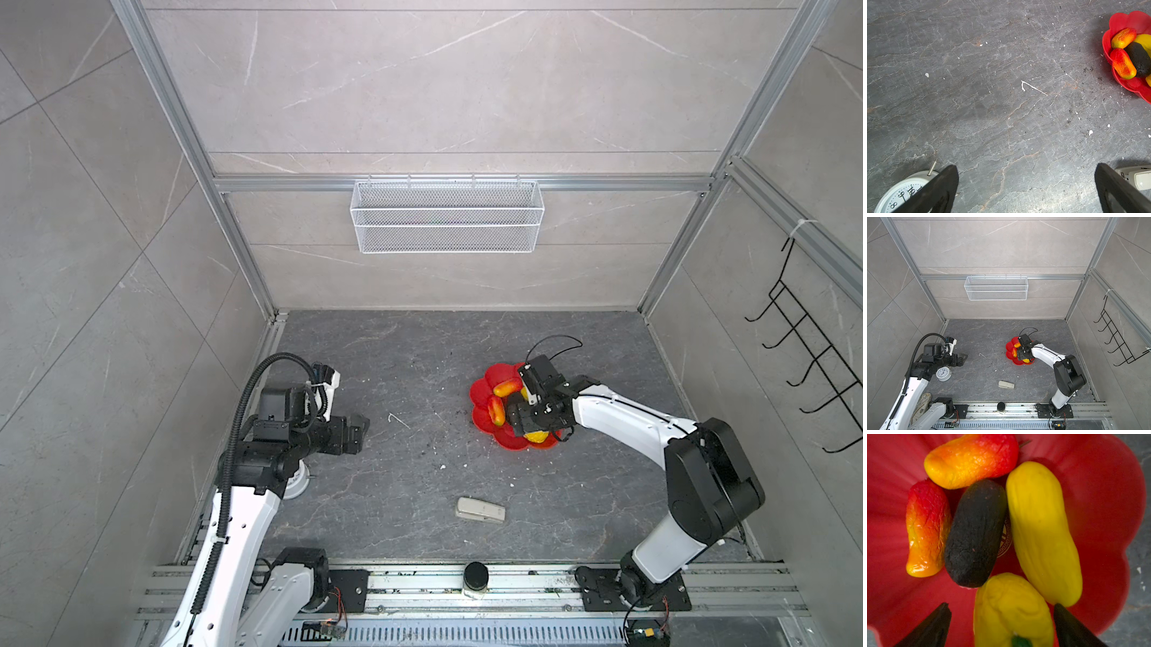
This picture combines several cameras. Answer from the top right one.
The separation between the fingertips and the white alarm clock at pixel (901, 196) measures 24 cm.
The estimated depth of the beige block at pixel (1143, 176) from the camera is 28 cm.
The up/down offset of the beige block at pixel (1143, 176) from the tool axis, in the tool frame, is 17 cm down.
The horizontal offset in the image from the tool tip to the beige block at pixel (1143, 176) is 23 cm to the right.
